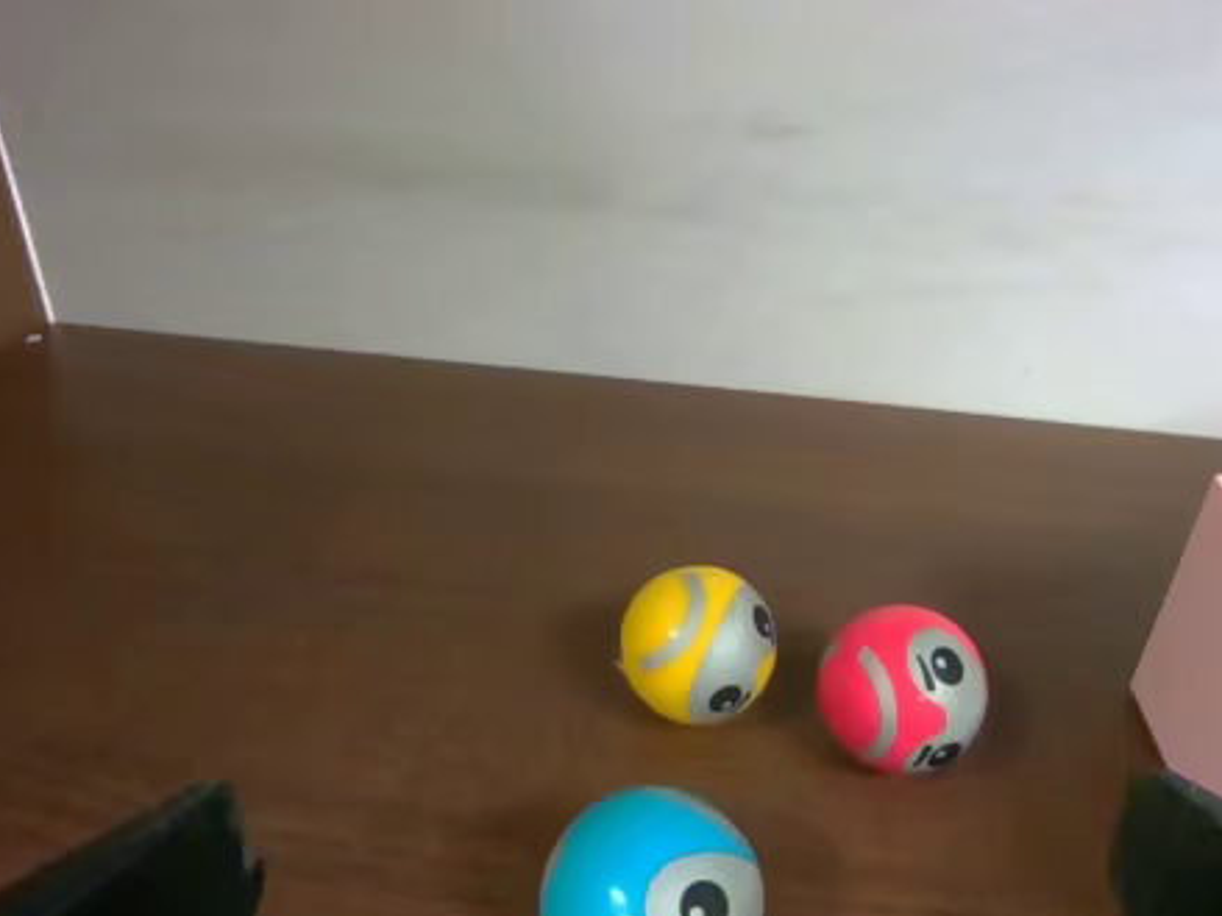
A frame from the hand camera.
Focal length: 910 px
Q: Suppose a lens blur is added that grows stronger with distance from the camera. Which of the blue ball at 649,878 or the yellow ball at 700,627 would be more blurred?
A: the yellow ball
Q: Does the yellow ball at 700,627 miss out on being the less distant of it and the blue ball at 649,878 from the lens?
A: yes
Q: Sweeping a ruler's edge bottom-to-top across the picture, which object does it meet first, the blue ball at 649,878 or the yellow ball at 700,627?
A: the blue ball
